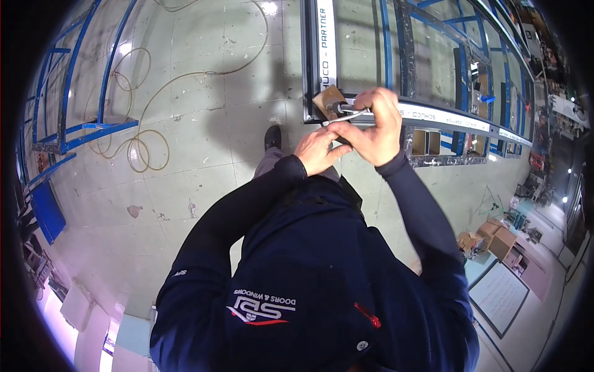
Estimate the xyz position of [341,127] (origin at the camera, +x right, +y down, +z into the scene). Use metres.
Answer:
(0.047, -0.079, 0.247)

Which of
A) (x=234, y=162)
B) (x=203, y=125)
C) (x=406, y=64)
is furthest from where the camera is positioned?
(x=234, y=162)

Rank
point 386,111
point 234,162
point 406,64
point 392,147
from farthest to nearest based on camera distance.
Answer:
point 234,162
point 406,64
point 392,147
point 386,111

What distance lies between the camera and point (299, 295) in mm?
171

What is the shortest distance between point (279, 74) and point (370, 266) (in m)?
1.250

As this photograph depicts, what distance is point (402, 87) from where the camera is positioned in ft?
1.709

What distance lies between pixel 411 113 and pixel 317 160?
337 mm

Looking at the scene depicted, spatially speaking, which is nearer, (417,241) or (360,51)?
(417,241)

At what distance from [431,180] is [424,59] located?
1299 millimetres

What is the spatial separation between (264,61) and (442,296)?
1.400m

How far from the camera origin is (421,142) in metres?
0.624

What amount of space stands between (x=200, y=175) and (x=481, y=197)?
415.3 cm

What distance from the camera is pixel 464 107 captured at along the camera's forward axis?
0.610 m

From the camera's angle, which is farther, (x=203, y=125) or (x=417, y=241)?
(x=203, y=125)

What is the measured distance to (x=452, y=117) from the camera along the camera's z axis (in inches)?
20.17

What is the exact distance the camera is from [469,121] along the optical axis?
553 millimetres

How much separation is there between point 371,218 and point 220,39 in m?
1.986

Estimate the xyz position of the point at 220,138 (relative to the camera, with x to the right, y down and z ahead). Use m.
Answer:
(-0.578, -0.321, 1.169)

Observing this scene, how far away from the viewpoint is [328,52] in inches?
14.29

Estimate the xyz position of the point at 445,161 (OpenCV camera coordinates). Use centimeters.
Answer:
(59.8, -10.8, 65.8)

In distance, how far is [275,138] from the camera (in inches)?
47.94

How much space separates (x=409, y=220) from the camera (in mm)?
314

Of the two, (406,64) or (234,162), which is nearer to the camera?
(406,64)
